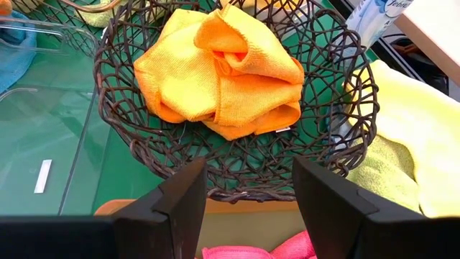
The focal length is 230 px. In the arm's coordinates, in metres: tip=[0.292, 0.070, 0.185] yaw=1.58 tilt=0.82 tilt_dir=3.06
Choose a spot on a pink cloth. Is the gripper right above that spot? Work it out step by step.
Pink cloth: pixel (300, 244)
Going straight down, the gripper lands at: (232, 198)
Gap right in the picture ~ 0.093 m
Gap up in the picture ~ -0.033 m
Picture right, in the arm's axes = (cos(yaw), sin(yaw)) = (cos(1.58), sin(1.58)) = (-0.009, 1.000)
Picture up, in the arm's axes = (-sin(yaw), cos(yaw)) = (-1.000, -0.009)
Move = gap right * picture right + gap up * picture up = 0.093 * (-0.009, 1.000) + (-0.033) * (-1.000, -0.009) = (0.032, 0.093) m
New position = tip + move = (0.292, 0.070) + (0.032, 0.093) = (0.324, 0.163) m
Distance to move = sqrt(0.032**2 + 0.093**2) = 0.098 m
Lined up (within 0.02 m)? 0.098 >= 0.02, so no
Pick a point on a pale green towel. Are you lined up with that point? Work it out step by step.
Pale green towel: pixel (382, 175)
Going straight down, the gripper lands at: (232, 198)
Gap right in the picture ~ 0.176 m
Gap up in the picture ~ 0.037 m
Picture right, in the arm's axes = (cos(yaw), sin(yaw)) = (cos(1.58), sin(1.58)) = (-0.009, 1.000)
Picture up, in the arm's axes = (-sin(yaw), cos(yaw)) = (-1.000, -0.009)
Move = gap right * picture right + gap up * picture up = 0.176 * (-0.009, 1.000) + 0.037 * (-1.000, -0.009) = (-0.039, 0.176) m
New position = tip + move = (0.292, 0.070) + (-0.039, 0.176) = (0.253, 0.246) m
Distance to move = sqrt((-0.039)**2 + 0.176**2) = 0.180 m
Lined up (within 0.02 m)? 0.180 >= 0.02, so no
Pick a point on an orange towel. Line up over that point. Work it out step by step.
Orange towel: pixel (219, 75)
Going straight down, the gripper lands at: (232, 198)
Gap right in the picture ~ -0.012 m
Gap up in the picture ~ 0.137 m
Picture right, in the arm's axes = (cos(yaw), sin(yaw)) = (cos(1.58), sin(1.58)) = (-0.009, 1.000)
Picture up, in the arm's axes = (-sin(yaw), cos(yaw)) = (-1.000, -0.009)
Move = gap right * picture right + gap up * picture up = -0.012 * (-0.009, 1.000) + 0.137 * (-1.000, -0.009) = (-0.137, -0.013) m
New position = tip + move = (0.292, 0.070) + (-0.137, -0.013) = (0.155, 0.057) m
Distance to move = sqrt((-0.137)**2 + (-0.013)**2) = 0.138 m
Lined up to begin with (within 0.02 m)? 0.138 >= 0.02, so no
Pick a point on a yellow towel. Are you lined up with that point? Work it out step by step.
Yellow towel: pixel (419, 114)
Going straight down, the gripper lands at: (232, 198)
Gap right in the picture ~ 0.299 m
Gap up in the picture ~ 0.146 m
Picture right, in the arm's axes = (cos(yaw), sin(yaw)) = (cos(1.58), sin(1.58)) = (-0.009, 1.000)
Picture up, in the arm's axes = (-sin(yaw), cos(yaw)) = (-1.000, -0.009)
Move = gap right * picture right + gap up * picture up = 0.299 * (-0.009, 1.000) + 0.146 * (-1.000, -0.009) = (-0.149, 0.298) m
New position = tip + move = (0.292, 0.070) + (-0.149, 0.298) = (0.143, 0.368) m
Distance to move = sqrt((-0.149)**2 + 0.298**2) = 0.333 m
Lined up (within 0.02 m)? 0.333 >= 0.02, so no
